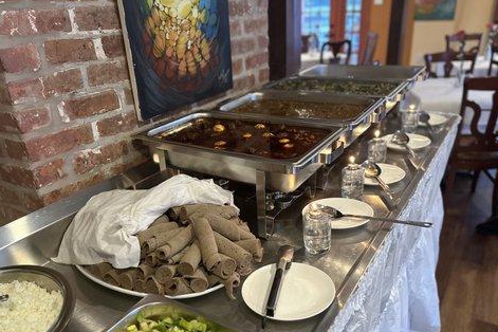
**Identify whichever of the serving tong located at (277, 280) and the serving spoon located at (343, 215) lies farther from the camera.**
serving spoon

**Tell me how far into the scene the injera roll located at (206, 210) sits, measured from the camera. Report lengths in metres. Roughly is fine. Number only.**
1.3

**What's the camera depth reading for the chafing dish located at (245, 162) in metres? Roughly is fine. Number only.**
1.3

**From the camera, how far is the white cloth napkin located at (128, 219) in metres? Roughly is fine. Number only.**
1.2

